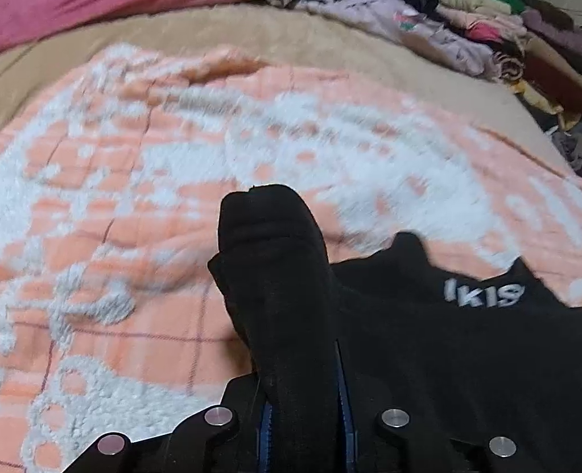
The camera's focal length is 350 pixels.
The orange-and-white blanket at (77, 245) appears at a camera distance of 178 millimeters.
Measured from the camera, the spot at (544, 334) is 221 millimeters away.
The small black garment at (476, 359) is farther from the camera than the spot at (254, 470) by 133 millimeters.
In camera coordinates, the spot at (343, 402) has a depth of 81 millimeters.
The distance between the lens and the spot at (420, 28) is 723 millimeters.
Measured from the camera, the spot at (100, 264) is 168 millimeters away.
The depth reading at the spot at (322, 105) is 365 millimeters.
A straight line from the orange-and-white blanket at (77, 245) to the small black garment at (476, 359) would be 255 millimeters long.
